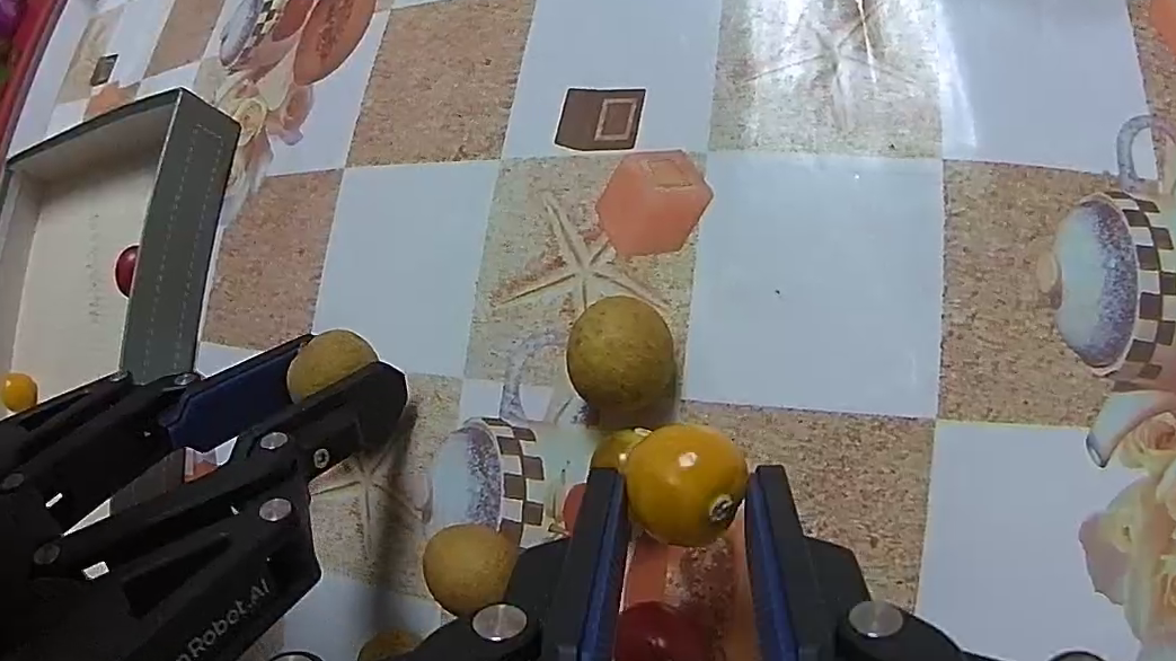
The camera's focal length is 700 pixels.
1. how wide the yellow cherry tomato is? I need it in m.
0.021 m.
